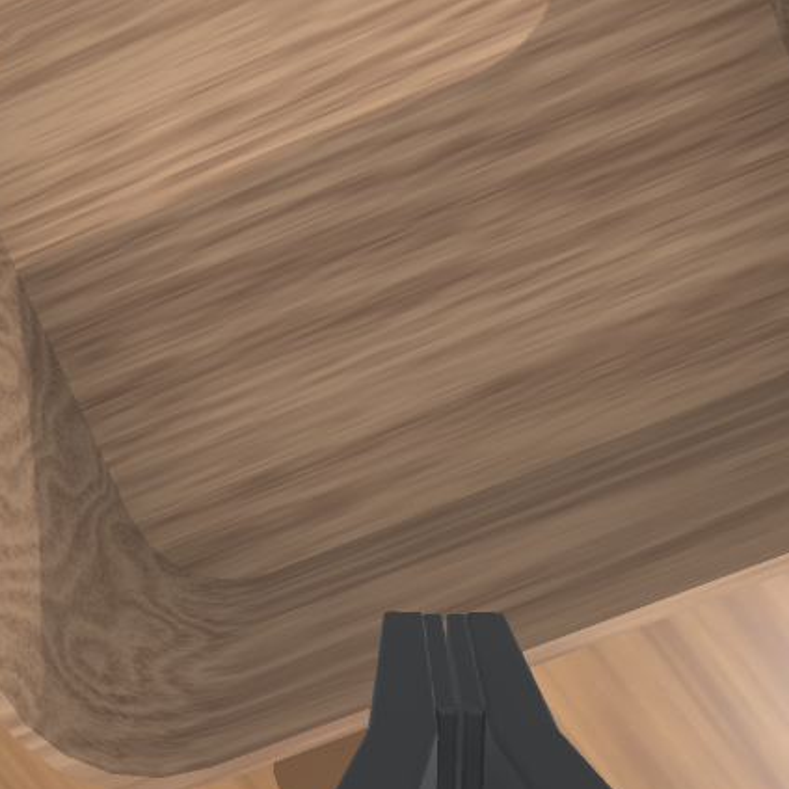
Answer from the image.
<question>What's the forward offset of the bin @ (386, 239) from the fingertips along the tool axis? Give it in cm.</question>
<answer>10.5 centimeters</answer>
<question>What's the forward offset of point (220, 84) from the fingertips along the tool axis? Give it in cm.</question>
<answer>10.7 centimeters</answer>
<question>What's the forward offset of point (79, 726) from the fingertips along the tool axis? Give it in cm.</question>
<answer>3.3 centimeters</answer>
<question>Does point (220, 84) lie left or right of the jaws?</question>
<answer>left</answer>
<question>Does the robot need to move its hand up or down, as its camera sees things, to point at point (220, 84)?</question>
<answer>up</answer>
